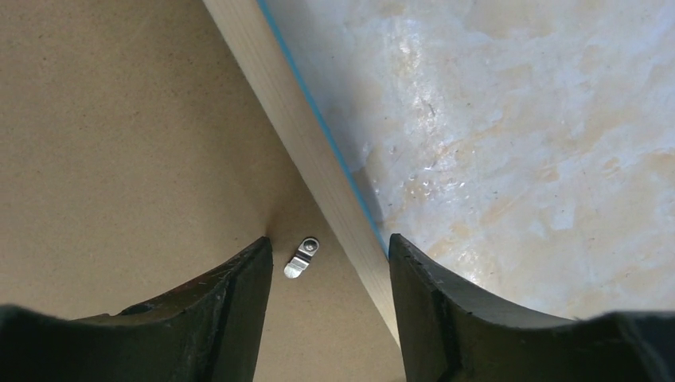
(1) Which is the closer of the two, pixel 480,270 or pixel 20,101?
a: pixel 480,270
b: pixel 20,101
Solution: b
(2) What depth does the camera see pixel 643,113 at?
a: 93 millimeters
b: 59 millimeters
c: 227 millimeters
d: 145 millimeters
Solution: d
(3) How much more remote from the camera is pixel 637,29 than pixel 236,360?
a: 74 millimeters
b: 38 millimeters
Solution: b
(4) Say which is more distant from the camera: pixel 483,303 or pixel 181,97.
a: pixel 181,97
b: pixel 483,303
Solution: a
